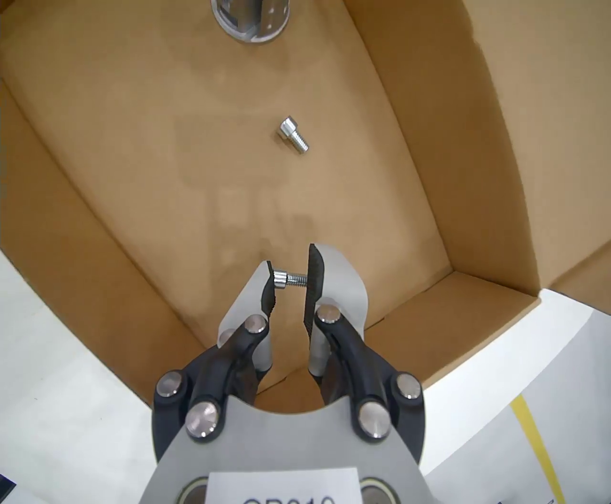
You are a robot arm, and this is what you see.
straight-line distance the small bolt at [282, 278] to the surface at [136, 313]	91 millimetres
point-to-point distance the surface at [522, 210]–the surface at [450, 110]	71 millimetres
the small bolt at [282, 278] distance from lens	116 millimetres
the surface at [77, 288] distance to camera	107 millimetres
